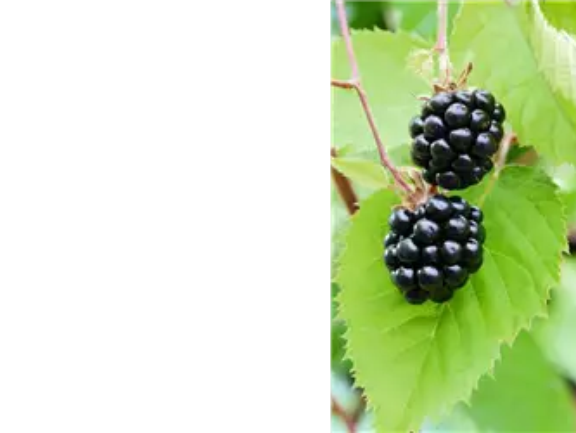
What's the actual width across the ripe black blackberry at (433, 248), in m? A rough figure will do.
0.02 m

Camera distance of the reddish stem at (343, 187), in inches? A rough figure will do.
15 in

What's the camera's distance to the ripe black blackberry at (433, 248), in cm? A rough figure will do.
36 cm

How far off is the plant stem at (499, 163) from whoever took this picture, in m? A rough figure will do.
0.38 m

